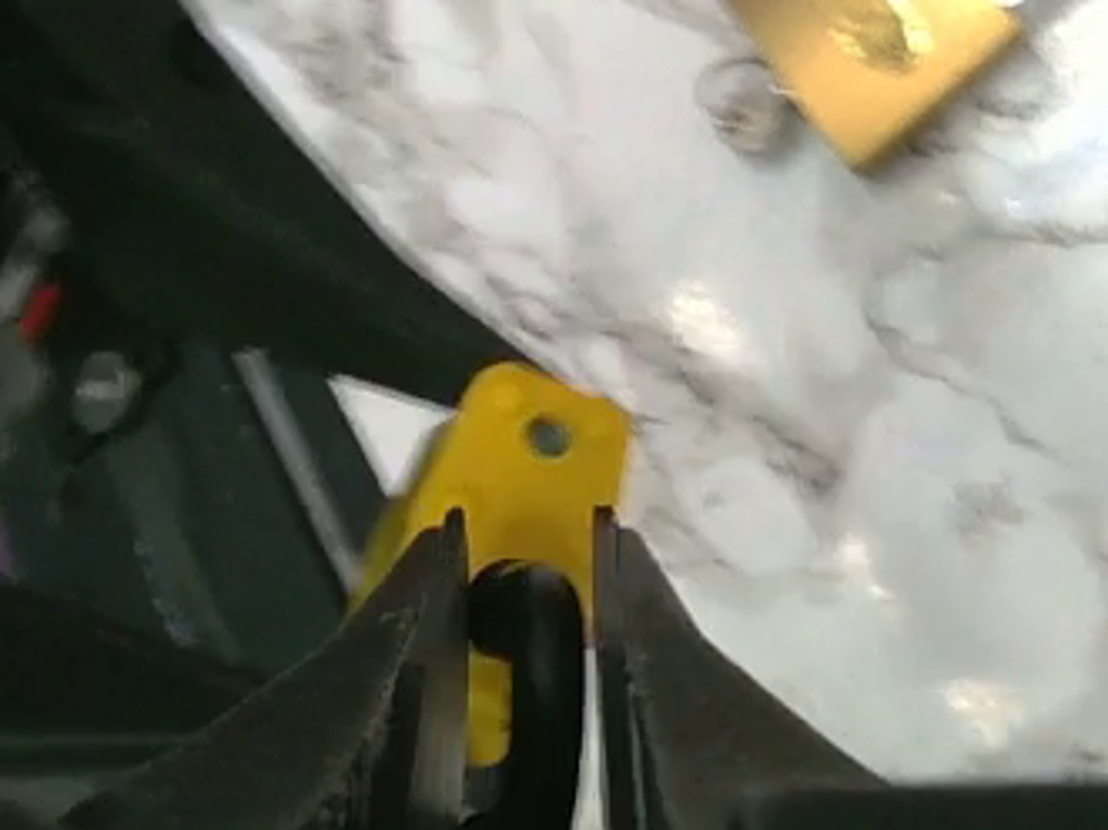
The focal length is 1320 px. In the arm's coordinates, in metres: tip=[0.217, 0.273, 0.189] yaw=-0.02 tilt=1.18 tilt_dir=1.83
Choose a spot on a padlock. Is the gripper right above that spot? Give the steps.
Padlock: at (865, 18)
Going straight down, the gripper lands at: (567, 556)
Gap right in the image ≈ -0.016 m, after correcting for the viewing angle (in raw pixels, the point is right of the landing spot)
Gap up in the image ≈ 0.140 m
Image right, in the arm's axes = (cos(yaw), sin(yaw)) = (cos(-0.02), sin(-0.02)) = (1.000, -0.020)
Image up, in the arm's axes = (-sin(yaw), cos(yaw)) = (0.020, 1.000)
Move = gap right × image right + gap up × image up = -0.016 × (1.000, -0.020) + 0.140 × (0.020, 1.000) = (-0.013, 0.140) m
New position = tip + move = (0.217, 0.273) + (-0.013, 0.140) = (0.204, 0.413) m
Length of the move = √((-0.013)² + 0.140²) = 0.141 m
Lined up (within 0.02 m)? 0.141 ≥ 0.02, so no
